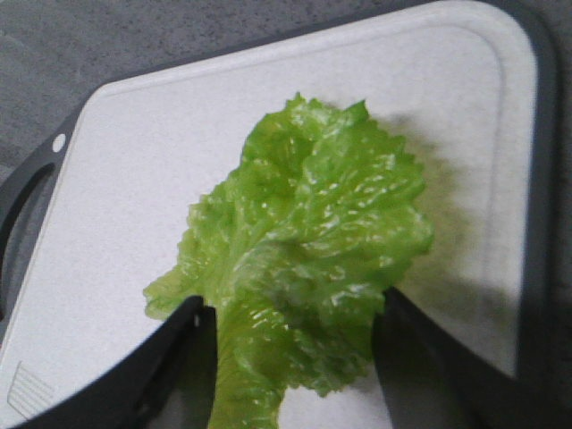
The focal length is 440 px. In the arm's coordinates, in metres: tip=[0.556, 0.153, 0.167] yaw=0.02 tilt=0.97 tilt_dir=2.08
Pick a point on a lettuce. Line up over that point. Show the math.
Lettuce: pixel (304, 241)
Where the gripper would land: (319, 331)
Offset right in the picture ~ -0.004 m
Offset up in the picture ~ 0.029 m
Picture right, in the arm's axes = (cos(yaw), sin(yaw)) = (cos(0.02), sin(0.02)) = (1.000, 0.020)
Picture up, in the arm's axes = (-sin(yaw), cos(yaw)) = (-0.020, 1.000)
Move = offset right * picture right + offset up * picture up = -0.004 * (1.000, 0.020) + 0.029 * (-0.020, 1.000) = (-0.005, 0.029) m
Goal = tip + move = (0.556, 0.153) + (-0.005, 0.029) = (0.551, 0.182) m
Distance to move = sqrt((-0.005)**2 + 0.029**2) = 0.029 m
Lined up before moving (within 0.02 m)? 0.029 >= 0.02, so no
